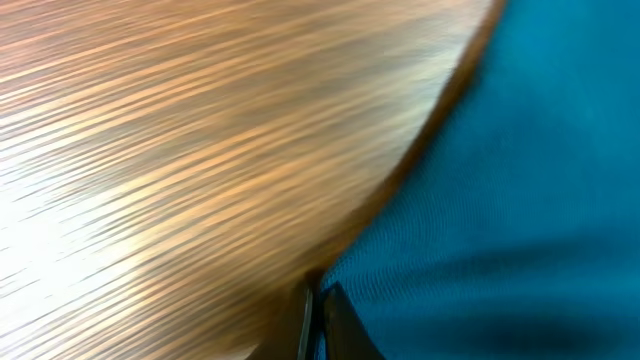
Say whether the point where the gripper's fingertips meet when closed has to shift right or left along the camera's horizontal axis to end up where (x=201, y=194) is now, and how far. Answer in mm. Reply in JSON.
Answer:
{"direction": "left", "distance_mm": 32}

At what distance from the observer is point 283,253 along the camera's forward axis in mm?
96

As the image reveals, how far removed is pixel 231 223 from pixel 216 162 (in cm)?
1.8

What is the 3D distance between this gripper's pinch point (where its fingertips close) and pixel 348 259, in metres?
0.01

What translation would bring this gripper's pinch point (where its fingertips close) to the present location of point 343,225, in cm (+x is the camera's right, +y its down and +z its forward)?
(0.8, -2.0, 0.4)

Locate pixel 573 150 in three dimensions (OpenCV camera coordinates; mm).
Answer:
(92, -11, 116)

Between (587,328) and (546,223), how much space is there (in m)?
0.04

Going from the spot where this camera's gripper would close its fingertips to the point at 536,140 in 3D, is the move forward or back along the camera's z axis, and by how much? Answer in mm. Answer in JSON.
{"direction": "forward", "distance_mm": 18}

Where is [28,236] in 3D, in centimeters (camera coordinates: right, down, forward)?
(-7.1, 1.4, 7.9)

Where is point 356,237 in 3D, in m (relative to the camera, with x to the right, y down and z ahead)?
(0.011, 0.017, 0.100)

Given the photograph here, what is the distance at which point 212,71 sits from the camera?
8.9 cm

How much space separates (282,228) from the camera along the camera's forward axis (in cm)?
9.7

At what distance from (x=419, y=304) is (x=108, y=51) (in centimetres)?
11.4

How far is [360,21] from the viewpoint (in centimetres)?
10.0

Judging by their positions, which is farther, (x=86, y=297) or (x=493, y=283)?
(x=493, y=283)

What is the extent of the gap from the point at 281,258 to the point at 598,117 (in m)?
0.13

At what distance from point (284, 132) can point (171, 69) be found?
34 mm

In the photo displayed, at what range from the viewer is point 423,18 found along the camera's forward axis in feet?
0.35

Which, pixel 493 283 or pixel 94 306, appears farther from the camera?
pixel 493 283

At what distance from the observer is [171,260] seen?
88mm

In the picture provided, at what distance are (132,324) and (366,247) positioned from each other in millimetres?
68

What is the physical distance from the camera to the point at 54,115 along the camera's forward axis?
0.08 m

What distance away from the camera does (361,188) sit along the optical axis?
0.332 ft

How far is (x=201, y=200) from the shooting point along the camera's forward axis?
9.0cm
